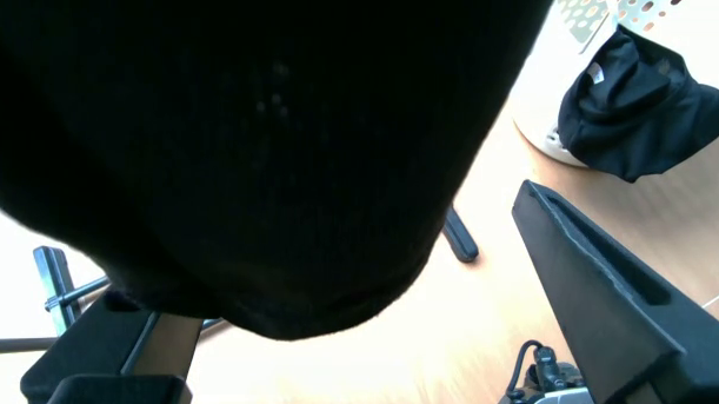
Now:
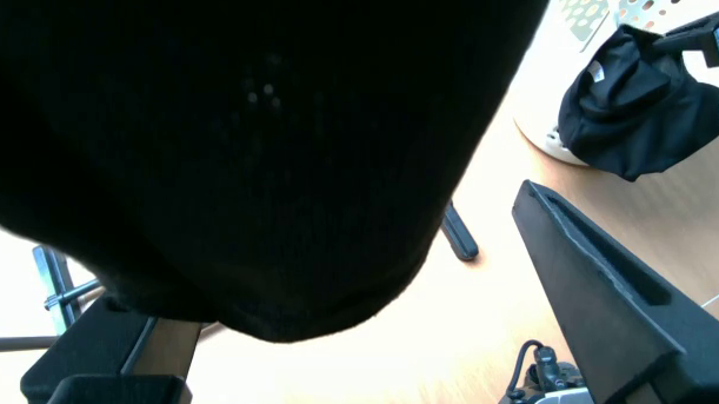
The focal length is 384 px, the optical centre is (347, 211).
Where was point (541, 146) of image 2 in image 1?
[541, 147]
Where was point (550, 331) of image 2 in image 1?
[549, 331]
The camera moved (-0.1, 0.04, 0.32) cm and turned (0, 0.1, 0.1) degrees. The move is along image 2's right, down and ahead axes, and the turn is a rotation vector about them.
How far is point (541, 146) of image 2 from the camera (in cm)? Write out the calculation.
Match in image 1: (541, 147)
Lens distortion: small
Without the rotation = (541, 147) rotated by (0, -0.1, -0.1) degrees = (540, 147)
Shift in x = 540 − 541 = -1 px, too small to triangulate
Estimated depth ≈ 73.4 cm
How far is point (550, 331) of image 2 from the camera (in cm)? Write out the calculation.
Match in image 1: (549, 331)
Lens distortion: small
Without the rotation = (549, 331) rotated by (0, -0.1, -0.1) degrees = (548, 331)
Shift in x = 548 − 550 = -2 px, too small to triangulate
Estimated depth ≈ 61.2 cm
